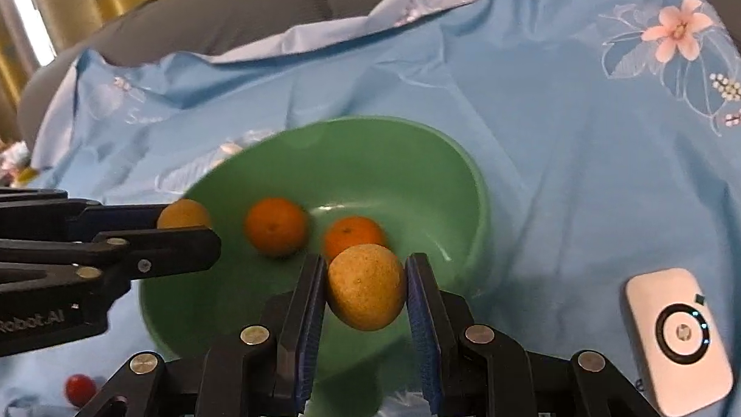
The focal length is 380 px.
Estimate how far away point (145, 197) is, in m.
0.37
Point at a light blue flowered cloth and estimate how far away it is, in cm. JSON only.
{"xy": [599, 94], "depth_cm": 37.0}
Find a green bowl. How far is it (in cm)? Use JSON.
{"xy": [393, 171], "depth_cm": 27.0}
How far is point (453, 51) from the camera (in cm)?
49.0
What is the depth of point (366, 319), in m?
0.10
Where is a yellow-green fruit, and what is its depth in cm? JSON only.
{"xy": [366, 281], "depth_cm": 10.5}
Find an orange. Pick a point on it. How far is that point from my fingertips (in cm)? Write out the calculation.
Where the fingertips would meet: at (369, 270), depth ≈ 12.9 cm
Orange: at (275, 226), depth ≈ 26.3 cm
Ahead = object depth - fingertip depth = 26.3 - 12.9 = 13.4 cm
Right of the fingertips ≈ -6.7 cm
Down from the fingertips ≈ 0.7 cm
Distance = √(ahead² + right² + down²) = √(13.4² + (-6.7)² + 0.7²) = 15.0 cm
